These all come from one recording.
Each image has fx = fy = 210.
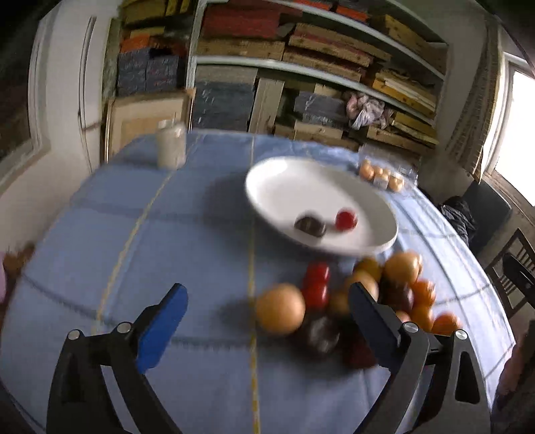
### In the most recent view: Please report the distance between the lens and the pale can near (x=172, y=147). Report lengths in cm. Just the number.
34.1

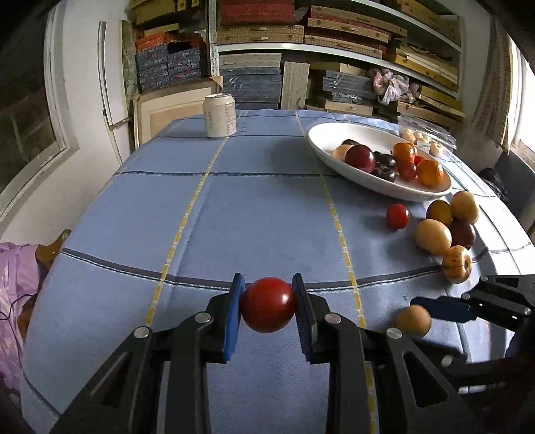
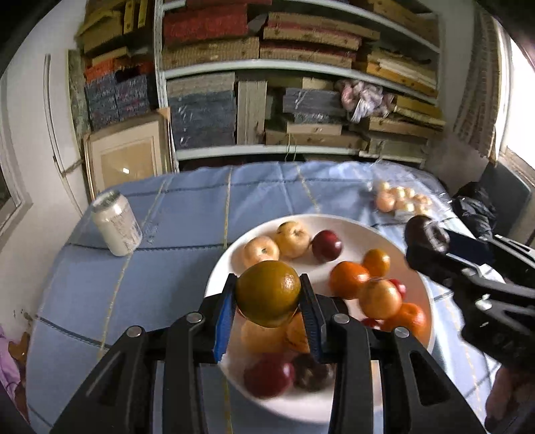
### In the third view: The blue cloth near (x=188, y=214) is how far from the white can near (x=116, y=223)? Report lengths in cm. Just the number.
13.4

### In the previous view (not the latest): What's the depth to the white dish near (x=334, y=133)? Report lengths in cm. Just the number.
34.7

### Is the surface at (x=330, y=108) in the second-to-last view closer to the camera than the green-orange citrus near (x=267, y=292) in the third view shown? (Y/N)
N

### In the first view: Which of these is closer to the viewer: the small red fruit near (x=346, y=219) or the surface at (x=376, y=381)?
surface at (x=376, y=381)

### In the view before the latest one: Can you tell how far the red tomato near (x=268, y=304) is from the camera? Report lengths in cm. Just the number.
9.5

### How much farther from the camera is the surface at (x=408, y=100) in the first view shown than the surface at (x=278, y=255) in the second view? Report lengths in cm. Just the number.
84.1

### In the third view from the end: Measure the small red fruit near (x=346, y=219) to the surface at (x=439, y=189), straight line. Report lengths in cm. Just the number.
161.4

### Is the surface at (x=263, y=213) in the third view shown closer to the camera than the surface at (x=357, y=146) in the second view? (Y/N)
N

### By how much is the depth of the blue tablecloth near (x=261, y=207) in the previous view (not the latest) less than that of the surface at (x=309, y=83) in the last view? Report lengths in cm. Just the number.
74.3

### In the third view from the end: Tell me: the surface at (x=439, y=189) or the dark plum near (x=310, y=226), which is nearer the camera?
dark plum near (x=310, y=226)

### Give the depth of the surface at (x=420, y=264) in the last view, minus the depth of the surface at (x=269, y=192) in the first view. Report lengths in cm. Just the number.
-23.3

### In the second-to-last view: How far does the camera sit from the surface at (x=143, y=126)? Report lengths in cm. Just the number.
108.8

